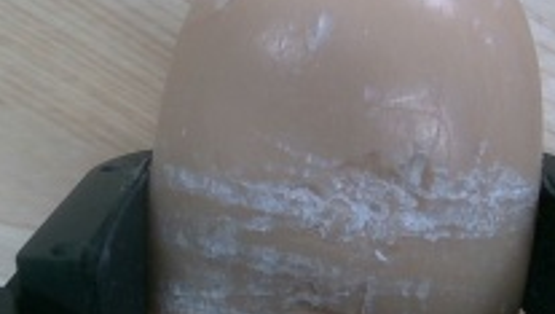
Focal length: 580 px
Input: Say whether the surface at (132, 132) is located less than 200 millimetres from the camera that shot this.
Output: Yes
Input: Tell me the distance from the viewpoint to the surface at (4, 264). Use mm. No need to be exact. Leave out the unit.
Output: 126
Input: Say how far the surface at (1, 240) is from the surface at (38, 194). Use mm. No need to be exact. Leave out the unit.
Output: 13
